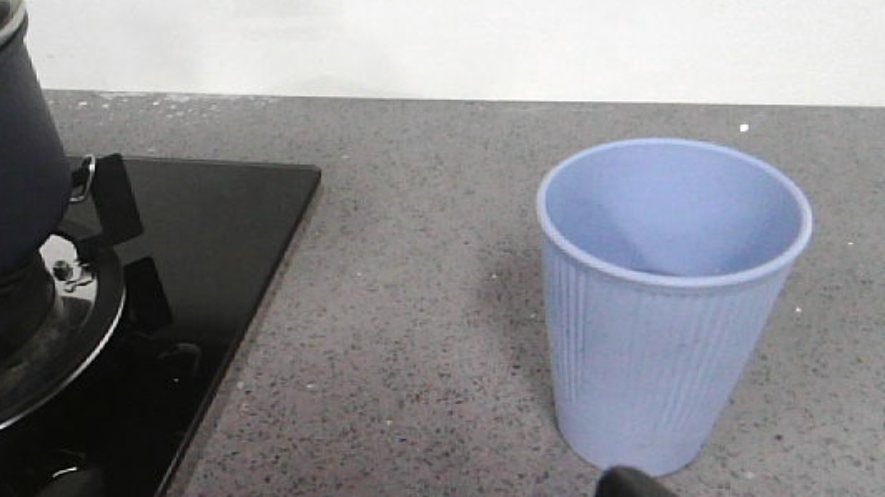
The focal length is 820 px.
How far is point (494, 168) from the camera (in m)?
0.482
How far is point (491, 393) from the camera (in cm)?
35.0
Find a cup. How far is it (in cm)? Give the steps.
Location: (676, 236)
Endpoints: (562, 435), (710, 143)
Size in the image = √((710 - 562)² + (435 - 143)²) = 327 px
True size ≈ 11.9 cm
Distance = focal length · true size / size in the image = 820 · 11.9 / 327 = 29.8 cm
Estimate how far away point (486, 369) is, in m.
0.360
